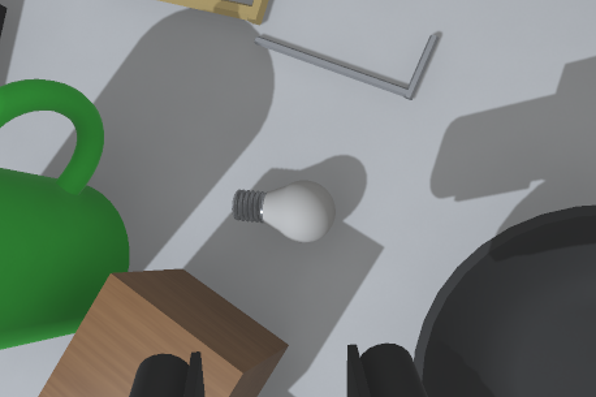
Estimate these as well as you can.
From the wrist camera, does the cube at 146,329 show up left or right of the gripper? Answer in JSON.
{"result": "left"}

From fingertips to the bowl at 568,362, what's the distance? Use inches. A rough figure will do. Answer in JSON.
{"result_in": 4}

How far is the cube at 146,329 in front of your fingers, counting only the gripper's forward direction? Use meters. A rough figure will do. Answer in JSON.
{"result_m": 0.04}

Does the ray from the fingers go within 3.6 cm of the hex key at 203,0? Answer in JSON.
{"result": false}

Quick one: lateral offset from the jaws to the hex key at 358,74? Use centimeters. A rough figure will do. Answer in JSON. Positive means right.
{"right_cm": 3}

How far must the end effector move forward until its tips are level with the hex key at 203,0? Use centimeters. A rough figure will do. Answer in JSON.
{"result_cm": 14}

